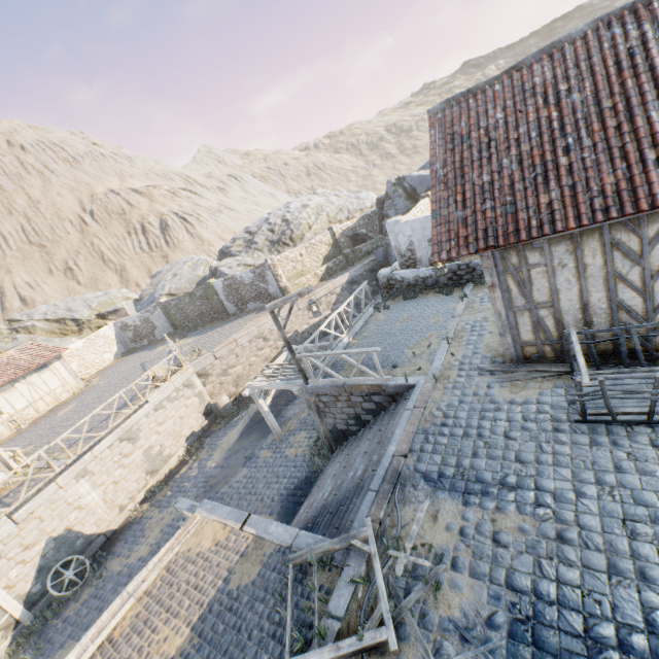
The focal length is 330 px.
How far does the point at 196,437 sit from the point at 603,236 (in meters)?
18.4

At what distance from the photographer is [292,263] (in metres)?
24.6

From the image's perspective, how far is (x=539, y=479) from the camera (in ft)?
17.0

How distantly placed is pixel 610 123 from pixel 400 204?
59.1 ft

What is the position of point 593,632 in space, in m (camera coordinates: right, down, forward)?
(2.80, 3.22, 3.50)

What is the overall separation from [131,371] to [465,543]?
24.7 meters

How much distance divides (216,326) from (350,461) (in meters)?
19.1

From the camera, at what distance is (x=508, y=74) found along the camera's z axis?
7.39 meters

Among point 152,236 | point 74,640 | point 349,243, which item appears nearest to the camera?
point 74,640

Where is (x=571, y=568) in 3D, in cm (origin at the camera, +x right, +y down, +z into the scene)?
(297, 293, 404)

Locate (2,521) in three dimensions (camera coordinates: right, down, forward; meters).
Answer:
(-10.76, 6.32, 10.84)

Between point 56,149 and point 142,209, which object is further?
point 56,149

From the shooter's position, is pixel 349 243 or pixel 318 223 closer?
pixel 349 243

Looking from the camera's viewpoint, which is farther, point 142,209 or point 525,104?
point 142,209

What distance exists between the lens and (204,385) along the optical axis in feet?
62.0

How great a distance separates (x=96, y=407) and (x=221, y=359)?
751 cm

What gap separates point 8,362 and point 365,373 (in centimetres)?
2603

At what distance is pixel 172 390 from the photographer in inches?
670

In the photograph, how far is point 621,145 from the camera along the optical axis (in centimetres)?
569

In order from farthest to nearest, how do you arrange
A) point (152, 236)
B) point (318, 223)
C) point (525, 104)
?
1. point (152, 236)
2. point (318, 223)
3. point (525, 104)

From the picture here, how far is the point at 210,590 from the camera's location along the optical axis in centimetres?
574

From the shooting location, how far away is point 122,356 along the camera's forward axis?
30.2m

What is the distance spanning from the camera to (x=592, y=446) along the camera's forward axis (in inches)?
209
